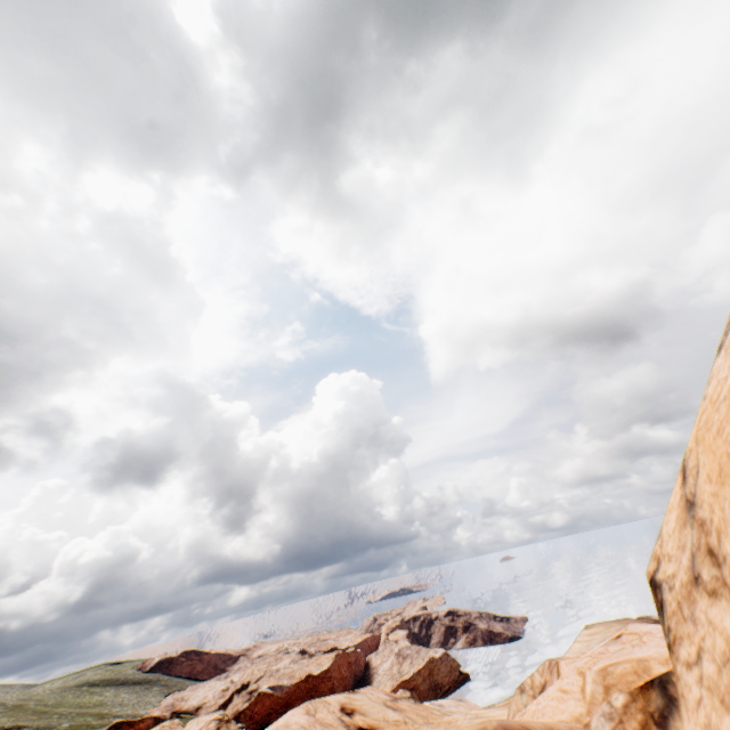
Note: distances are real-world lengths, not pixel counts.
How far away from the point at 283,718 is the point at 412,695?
253 ft

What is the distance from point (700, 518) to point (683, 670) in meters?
1.88

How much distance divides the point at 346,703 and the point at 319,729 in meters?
3.04

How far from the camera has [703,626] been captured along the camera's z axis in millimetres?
4297

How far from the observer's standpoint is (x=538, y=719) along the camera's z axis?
9.02m

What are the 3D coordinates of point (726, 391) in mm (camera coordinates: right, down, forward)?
(4157, 309, 4203)

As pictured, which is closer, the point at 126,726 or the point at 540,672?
the point at 540,672

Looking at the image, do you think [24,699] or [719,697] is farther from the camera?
[24,699]

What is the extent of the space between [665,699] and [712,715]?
1050 mm

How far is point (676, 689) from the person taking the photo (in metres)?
4.68

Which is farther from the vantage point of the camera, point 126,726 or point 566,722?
point 126,726

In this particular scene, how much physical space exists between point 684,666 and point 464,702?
1091 inches

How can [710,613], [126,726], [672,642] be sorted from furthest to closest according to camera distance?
1. [126,726]
2. [672,642]
3. [710,613]

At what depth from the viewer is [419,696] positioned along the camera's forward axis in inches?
2955

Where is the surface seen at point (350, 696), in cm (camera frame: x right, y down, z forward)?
(-72, 1664, 1833)

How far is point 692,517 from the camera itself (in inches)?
193

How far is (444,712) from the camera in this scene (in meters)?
19.2

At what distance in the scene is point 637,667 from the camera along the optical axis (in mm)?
8383

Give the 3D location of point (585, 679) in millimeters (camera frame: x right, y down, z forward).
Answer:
(5414, 7708, 8953)

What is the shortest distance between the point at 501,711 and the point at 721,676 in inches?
701

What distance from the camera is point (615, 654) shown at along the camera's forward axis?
938 cm

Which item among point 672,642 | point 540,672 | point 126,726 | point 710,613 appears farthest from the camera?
point 126,726

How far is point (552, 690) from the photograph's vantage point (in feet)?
30.7
